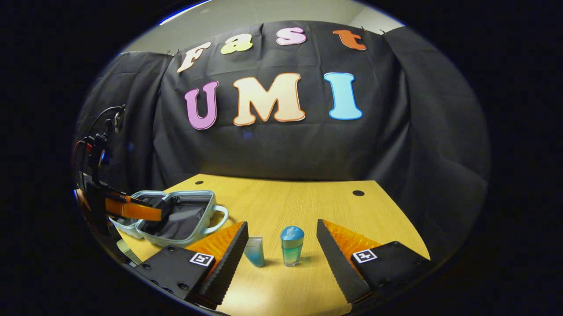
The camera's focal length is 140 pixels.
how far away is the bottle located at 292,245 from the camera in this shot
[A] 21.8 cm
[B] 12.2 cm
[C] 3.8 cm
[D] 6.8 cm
A
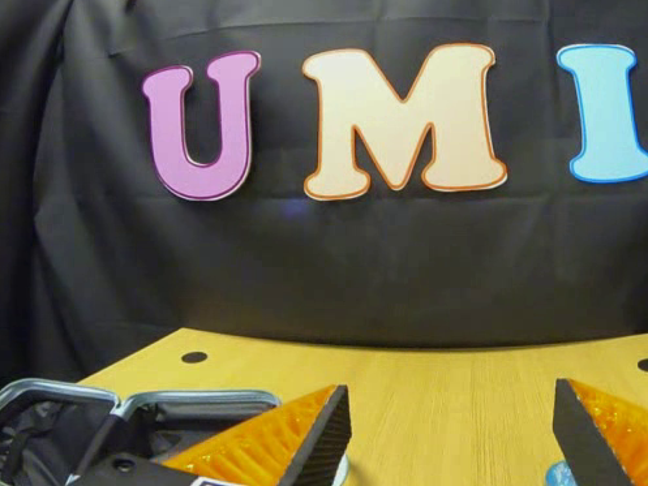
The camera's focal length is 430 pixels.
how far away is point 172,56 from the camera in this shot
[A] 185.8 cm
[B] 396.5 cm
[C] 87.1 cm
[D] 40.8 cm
C
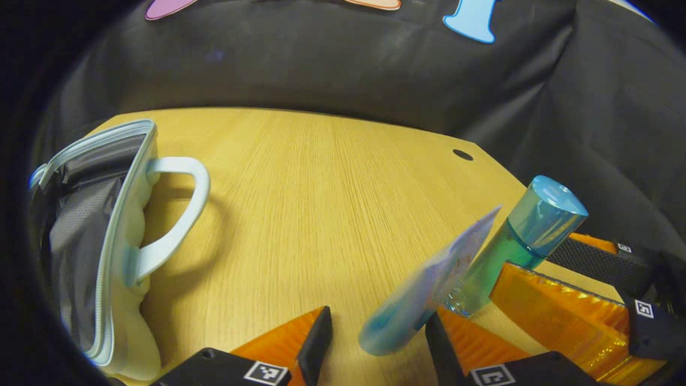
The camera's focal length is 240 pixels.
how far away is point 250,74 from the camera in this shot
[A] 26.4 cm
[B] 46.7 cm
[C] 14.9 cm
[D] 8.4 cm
B
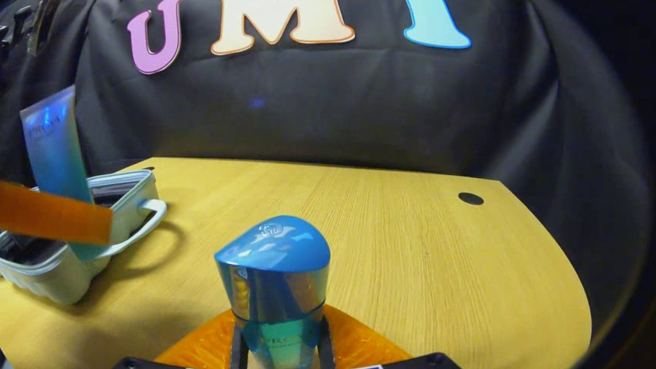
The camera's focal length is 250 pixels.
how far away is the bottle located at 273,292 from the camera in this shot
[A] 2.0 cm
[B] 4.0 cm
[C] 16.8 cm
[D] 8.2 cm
D
